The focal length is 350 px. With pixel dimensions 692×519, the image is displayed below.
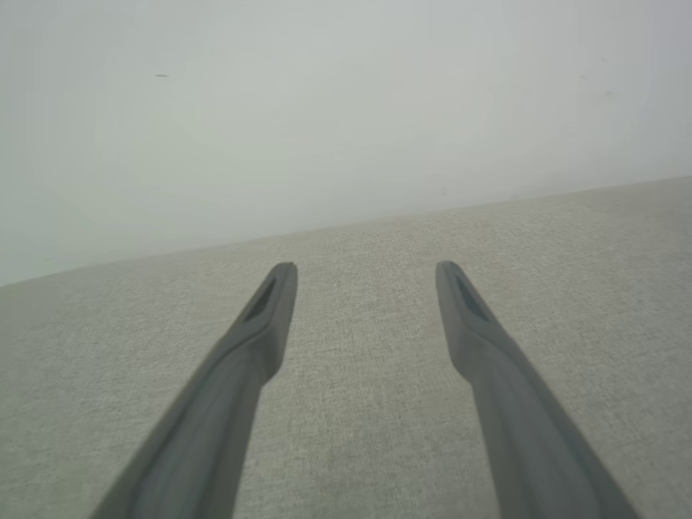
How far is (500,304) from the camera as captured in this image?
23.7cm

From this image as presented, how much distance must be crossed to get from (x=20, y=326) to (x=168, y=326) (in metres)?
0.147

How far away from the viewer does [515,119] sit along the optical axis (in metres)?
0.520

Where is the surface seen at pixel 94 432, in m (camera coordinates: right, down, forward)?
(-0.137, 0.095, 0.204)

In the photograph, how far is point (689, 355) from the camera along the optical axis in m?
0.180

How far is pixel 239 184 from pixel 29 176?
28.9cm

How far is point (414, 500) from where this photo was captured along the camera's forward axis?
0.492ft

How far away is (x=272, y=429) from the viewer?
18.9 centimetres

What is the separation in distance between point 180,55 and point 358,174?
27.9 cm

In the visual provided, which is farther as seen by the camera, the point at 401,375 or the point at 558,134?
the point at 558,134

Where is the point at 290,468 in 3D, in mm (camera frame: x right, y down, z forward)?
(-26, 99, 171)

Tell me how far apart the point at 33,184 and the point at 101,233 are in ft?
0.351

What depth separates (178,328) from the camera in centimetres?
27.2

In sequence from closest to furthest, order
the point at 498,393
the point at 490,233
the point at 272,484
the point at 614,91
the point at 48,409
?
the point at 498,393, the point at 272,484, the point at 48,409, the point at 490,233, the point at 614,91

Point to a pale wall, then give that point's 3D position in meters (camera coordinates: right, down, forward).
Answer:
(279,108), at (-0.091, -0.209, 0.492)

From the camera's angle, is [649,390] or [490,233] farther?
[490,233]

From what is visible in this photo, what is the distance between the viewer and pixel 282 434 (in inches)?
7.32

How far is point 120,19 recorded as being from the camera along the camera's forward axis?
1.405 feet
